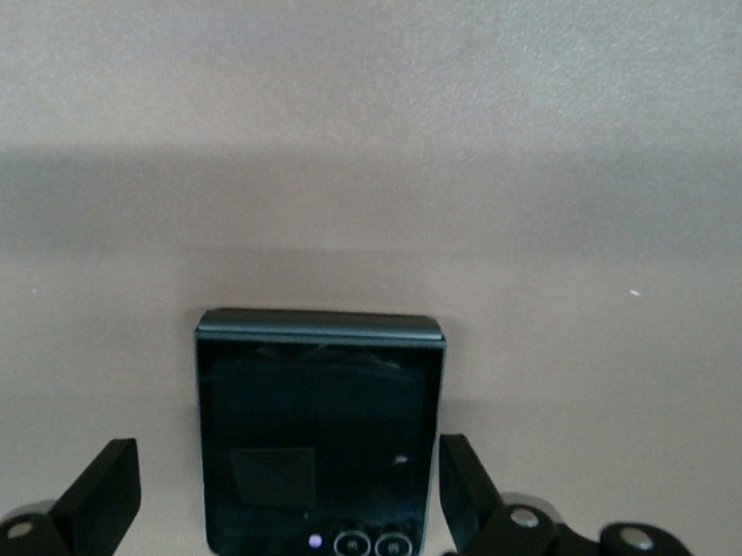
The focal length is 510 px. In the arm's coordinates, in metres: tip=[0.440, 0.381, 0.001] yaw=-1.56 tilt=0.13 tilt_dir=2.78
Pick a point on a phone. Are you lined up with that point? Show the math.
Phone: at (319, 438)
Where the gripper would land: (289, 445)
Offset right in the picture ≈ 0.010 m
Offset up in the picture ≈ 0.012 m
Picture right, in the arm's axes = (cos(yaw), sin(yaw)) = (cos(-1.56), sin(-1.56)) = (0.011, -1.000)
Picture up, in the arm's axes = (-sin(yaw), cos(yaw)) = (1.000, 0.011)
Move = offset right * picture right + offset up * picture up = 0.010 * (0.011, -1.000) + 0.012 * (1.000, 0.011) = (0.012, -0.010) m
Target = tip + move = (0.440, 0.381) + (0.012, -0.010) = (0.452, 0.371) m
Length of the move = sqrt(0.012^2 + (-0.010)^2) = 0.016 m
Lined up (within 0.02 m)? 0.016 < 0.02, so yes
